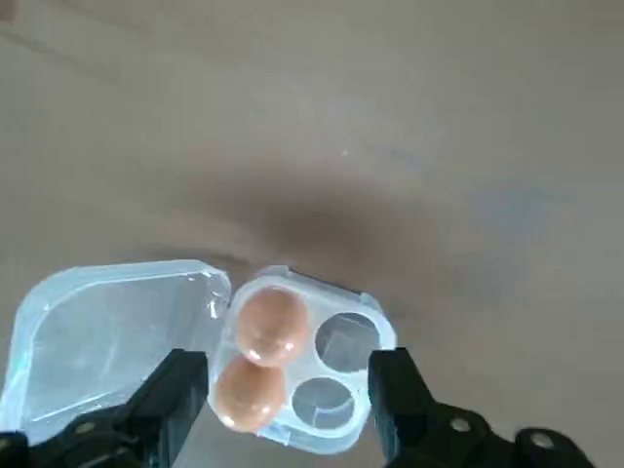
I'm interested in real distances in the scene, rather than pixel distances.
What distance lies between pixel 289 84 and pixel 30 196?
19.0cm

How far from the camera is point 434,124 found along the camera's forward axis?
0.764ft

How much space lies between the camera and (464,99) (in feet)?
0.752

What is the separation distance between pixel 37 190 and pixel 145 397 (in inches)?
8.60

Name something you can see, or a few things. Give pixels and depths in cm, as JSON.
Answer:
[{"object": "small tray", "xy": [345, 380], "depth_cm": 23.6}]

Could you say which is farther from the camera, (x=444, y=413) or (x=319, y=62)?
(x=319, y=62)

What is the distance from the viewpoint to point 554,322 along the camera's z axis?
254mm

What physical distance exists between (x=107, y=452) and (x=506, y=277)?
24.1 centimetres

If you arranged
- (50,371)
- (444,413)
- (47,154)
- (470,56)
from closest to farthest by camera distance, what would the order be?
(444,413) < (50,371) < (470,56) < (47,154)

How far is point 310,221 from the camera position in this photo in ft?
0.813

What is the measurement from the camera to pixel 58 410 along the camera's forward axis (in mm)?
179

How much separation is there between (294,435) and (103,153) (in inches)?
8.79

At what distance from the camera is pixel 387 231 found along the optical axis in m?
0.247

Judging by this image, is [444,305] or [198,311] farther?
[444,305]

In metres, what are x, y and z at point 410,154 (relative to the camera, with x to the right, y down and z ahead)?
(0.060, -0.053, 0.237)

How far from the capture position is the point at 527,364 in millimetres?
261

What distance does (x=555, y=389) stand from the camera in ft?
0.866

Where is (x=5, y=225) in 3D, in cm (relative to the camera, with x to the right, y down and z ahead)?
(-21.3, -0.9, 25.8)
